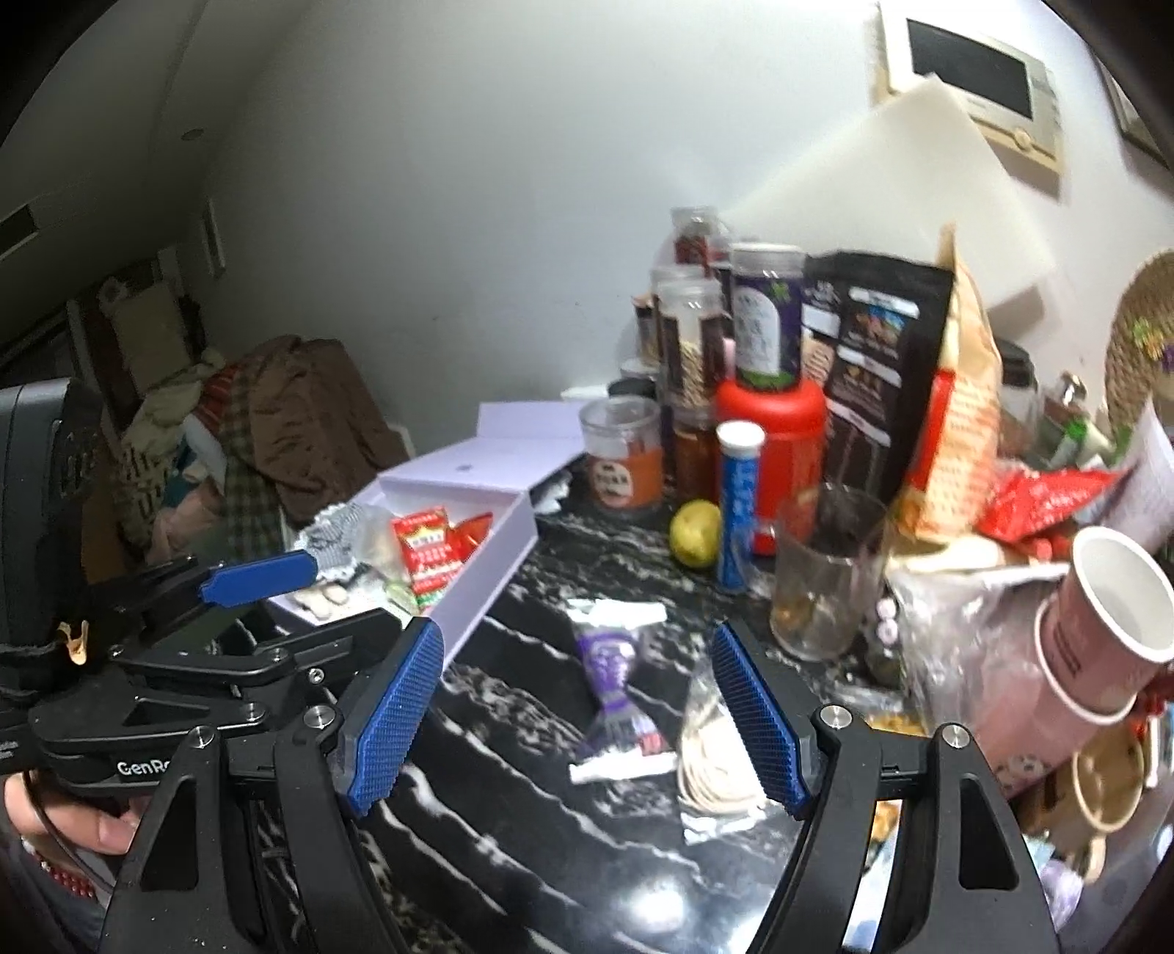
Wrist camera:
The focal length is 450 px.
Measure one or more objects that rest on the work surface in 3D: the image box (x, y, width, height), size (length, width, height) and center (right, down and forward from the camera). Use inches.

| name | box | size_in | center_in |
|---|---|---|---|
| purple snack packet | [567, 600, 110, 184] | [4.1, 2.6, 2.3] | [0.9, 5.5, 10.6] |

